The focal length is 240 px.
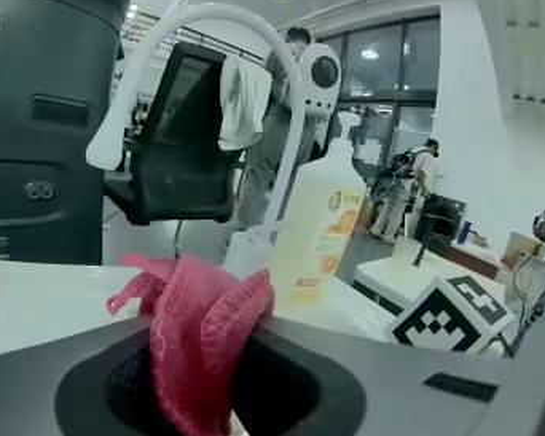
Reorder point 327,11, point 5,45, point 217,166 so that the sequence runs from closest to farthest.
point 5,45 < point 217,166 < point 327,11

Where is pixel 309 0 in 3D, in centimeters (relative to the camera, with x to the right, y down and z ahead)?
(133.9, -548.0, 500.4)

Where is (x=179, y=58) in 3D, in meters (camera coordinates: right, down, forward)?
(-0.239, -0.454, 0.555)

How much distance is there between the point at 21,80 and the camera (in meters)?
0.218

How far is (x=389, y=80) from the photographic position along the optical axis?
189.35 inches

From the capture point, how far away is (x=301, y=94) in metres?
0.268

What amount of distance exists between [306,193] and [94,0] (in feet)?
1.787

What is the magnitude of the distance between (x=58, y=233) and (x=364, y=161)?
570.8cm

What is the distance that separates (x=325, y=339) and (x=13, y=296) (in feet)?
1.040

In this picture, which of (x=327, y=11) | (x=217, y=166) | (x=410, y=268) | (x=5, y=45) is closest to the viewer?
(x=5, y=45)

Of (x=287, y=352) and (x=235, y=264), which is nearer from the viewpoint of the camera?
(x=287, y=352)

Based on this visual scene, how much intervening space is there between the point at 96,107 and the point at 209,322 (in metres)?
0.517

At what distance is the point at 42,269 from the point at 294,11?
771.9 cm

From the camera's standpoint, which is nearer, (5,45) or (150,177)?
(5,45)

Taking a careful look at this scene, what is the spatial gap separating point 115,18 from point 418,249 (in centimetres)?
101.5

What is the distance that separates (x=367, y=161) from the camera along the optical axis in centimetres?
529.7

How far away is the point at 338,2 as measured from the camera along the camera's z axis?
4.573 metres

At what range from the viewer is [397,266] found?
755 millimetres

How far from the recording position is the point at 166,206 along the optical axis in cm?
76.3

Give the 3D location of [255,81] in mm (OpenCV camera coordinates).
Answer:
(-35, -430, 702)

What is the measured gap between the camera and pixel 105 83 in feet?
1.265

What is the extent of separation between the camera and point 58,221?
0.368m

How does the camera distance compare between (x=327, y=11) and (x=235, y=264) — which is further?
(x=327, y=11)
